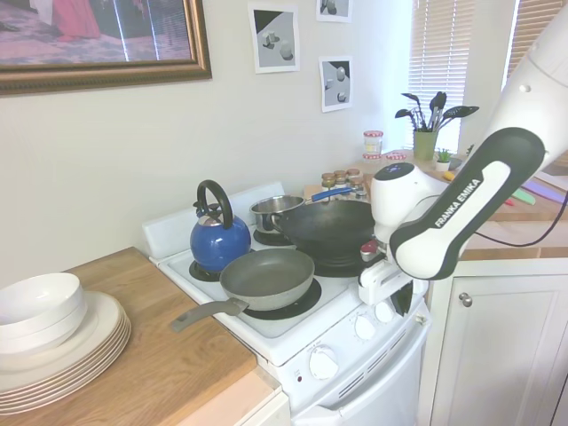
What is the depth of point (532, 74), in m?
0.373
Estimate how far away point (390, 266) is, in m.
0.655
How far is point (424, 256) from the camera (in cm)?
48.5
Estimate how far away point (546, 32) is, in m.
0.367
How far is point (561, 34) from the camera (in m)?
0.345
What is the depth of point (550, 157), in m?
0.381
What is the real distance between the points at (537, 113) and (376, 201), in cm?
27.0
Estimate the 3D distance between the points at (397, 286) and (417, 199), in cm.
20.1
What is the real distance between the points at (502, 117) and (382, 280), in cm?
36.0
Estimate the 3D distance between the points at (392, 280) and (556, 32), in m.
0.454
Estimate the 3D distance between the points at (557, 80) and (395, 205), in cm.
27.4
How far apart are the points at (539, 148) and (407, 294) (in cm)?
43.1
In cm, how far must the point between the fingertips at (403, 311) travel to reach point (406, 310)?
1.7
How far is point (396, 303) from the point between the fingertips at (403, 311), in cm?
3.6
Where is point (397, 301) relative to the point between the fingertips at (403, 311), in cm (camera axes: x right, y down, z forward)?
-2.4, -3.1, -3.1
